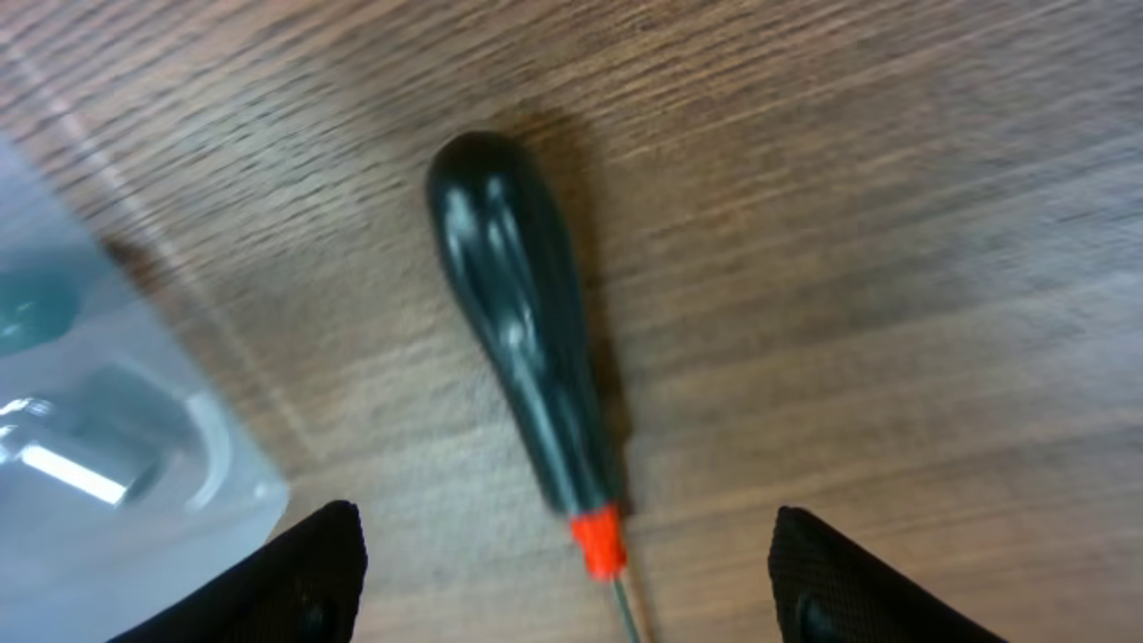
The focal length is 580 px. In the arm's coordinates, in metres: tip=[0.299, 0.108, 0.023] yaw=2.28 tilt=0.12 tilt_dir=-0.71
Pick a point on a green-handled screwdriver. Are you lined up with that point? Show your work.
Green-handled screwdriver: pixel (497, 224)
Going straight down, the gripper lands at: (578, 451)
Offset right in the picture ≈ -0.013 m
Offset up in the picture ≈ 0.046 m
Picture right, in the arm's axes = (cos(yaw), sin(yaw)) = (cos(2.28), sin(2.28)) = (-0.651, 0.759)
Picture up, in the arm's axes = (-sin(yaw), cos(yaw)) = (-0.759, -0.651)
Move = offset right × picture right + offset up × picture up = -0.013 × (-0.651, 0.759) + 0.046 × (-0.759, -0.651) = (-0.026, -0.040) m
New position = tip + move = (0.299, 0.108) + (-0.026, -0.040) = (0.273, 0.068) m
Distance to move = √((-0.026)² + (-0.040)²) = 0.048 m
Lined up (within 0.02 m)? 0.048 ≥ 0.02, so no
